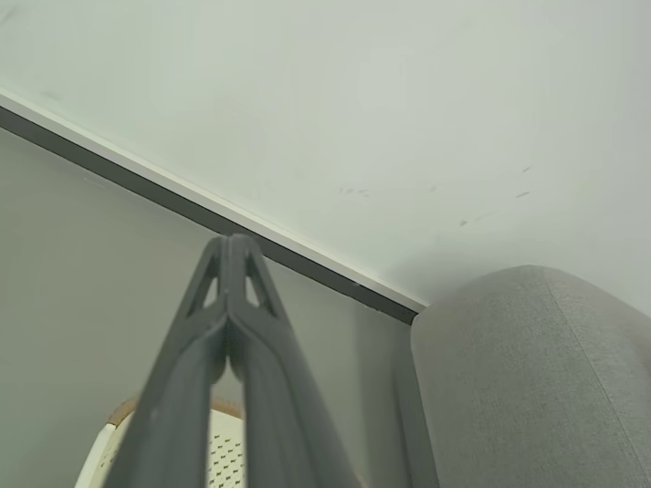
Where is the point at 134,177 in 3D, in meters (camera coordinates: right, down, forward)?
(-0.319, -0.113, 0.706)

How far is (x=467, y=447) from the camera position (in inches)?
23.84

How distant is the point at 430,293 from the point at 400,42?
0.494 meters

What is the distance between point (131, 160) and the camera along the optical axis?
2.230 feet

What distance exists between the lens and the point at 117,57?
1.887 feet

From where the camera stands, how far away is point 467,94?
65.5cm

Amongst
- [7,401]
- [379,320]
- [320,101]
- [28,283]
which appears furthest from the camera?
[379,320]

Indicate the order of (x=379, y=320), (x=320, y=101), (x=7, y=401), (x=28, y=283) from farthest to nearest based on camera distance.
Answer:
(x=379, y=320) > (x=320, y=101) > (x=28, y=283) > (x=7, y=401)

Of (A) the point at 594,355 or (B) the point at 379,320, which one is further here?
(B) the point at 379,320

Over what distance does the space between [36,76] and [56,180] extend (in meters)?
0.161

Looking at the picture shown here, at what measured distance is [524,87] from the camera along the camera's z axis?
25.69 inches

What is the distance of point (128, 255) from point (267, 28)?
1.264 feet

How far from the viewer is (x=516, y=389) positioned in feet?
1.972

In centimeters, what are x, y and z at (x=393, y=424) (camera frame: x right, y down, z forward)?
(10.9, 29.6, 77.0)

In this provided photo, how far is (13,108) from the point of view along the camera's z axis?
0.598 m

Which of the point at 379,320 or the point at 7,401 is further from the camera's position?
the point at 379,320

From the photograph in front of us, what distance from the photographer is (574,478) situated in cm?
51.0

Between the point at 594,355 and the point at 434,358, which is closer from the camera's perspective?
the point at 594,355

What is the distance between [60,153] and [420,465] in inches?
28.84

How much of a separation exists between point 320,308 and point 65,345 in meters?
0.460

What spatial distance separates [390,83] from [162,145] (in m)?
0.352

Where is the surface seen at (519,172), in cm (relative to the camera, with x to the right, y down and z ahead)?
(28.8, -10.9, 74.7)

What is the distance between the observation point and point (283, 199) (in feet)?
2.488
